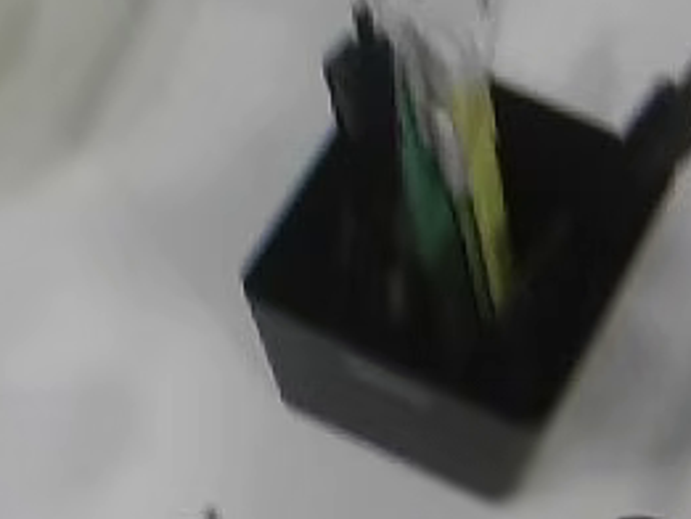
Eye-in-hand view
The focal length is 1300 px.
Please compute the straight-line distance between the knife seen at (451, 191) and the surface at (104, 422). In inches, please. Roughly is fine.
5 inches

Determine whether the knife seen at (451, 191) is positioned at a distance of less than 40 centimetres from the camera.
Yes

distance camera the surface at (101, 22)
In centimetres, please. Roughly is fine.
43 centimetres

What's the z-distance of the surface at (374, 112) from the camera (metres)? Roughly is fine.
0.29 metres

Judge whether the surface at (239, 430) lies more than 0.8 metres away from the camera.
No

